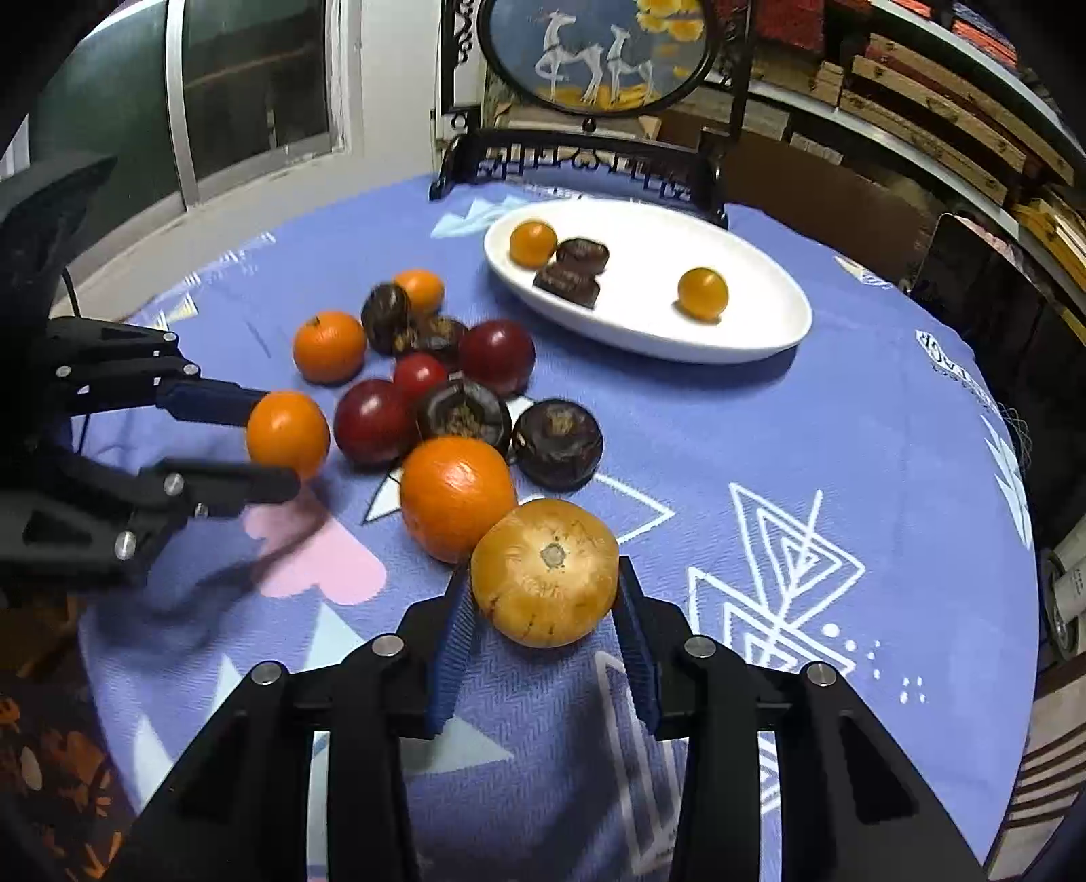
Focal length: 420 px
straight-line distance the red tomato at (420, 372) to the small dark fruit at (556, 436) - 2.9 in
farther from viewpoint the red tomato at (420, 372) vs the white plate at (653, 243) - the white plate
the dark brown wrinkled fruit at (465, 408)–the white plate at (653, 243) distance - 11.5 in
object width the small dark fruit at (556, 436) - 1.5 in
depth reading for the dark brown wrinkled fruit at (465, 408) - 6.9 in
